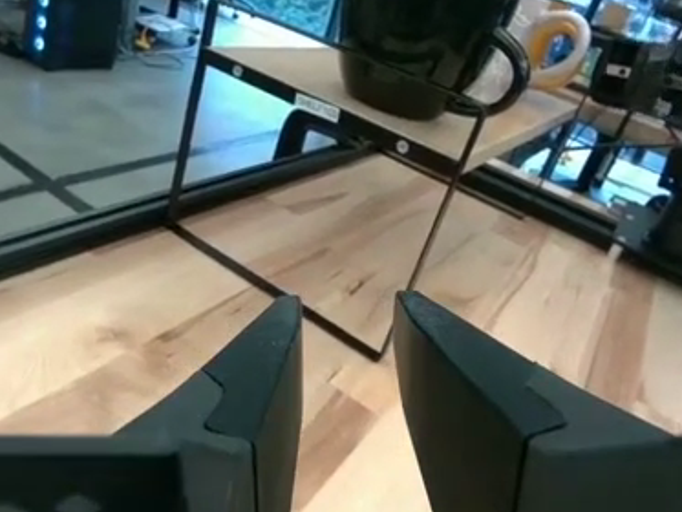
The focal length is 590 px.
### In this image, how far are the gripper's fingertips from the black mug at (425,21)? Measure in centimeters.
roughly 27.6 cm

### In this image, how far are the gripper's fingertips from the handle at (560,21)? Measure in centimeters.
roughly 43.3 cm

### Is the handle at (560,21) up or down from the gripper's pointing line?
up

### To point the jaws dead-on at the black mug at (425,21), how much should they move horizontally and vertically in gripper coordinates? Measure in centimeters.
right by 6.6 cm and up by 4.5 cm

